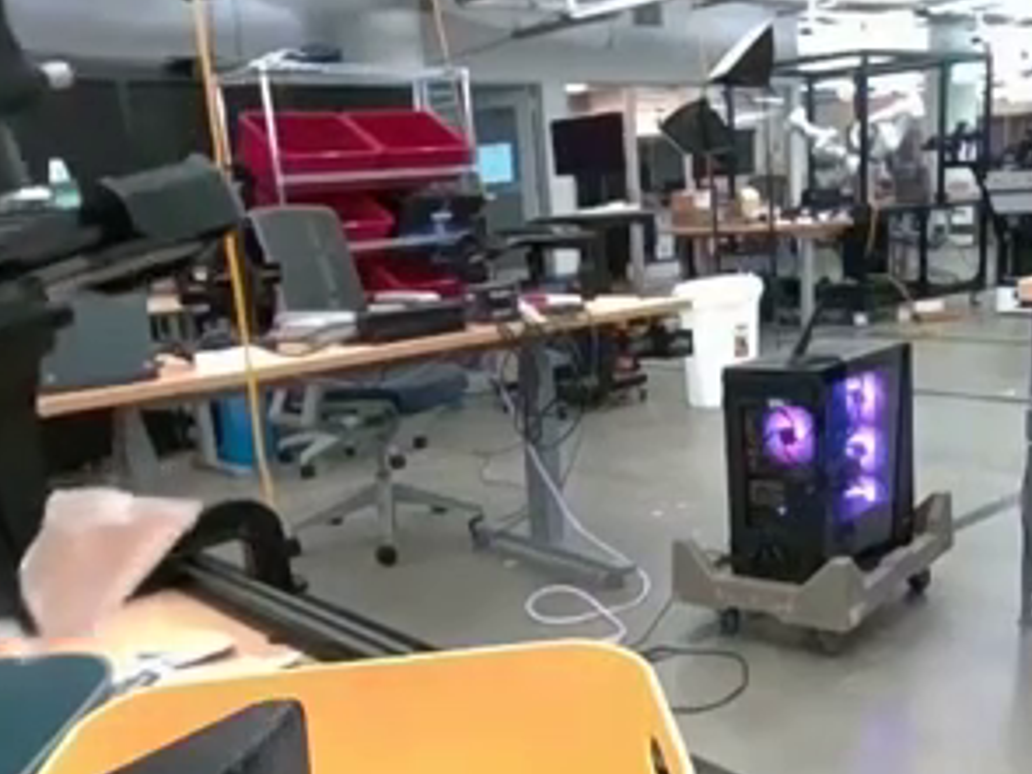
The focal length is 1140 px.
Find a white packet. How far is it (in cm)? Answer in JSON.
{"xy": [110, 534], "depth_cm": 29.9}
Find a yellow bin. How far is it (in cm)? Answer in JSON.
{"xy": [498, 761], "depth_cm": 44.6}
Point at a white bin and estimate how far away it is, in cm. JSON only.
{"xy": [725, 295], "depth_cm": 402.3}
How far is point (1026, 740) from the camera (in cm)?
220.5
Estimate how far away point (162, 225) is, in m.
0.294
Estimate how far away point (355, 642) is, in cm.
66.7
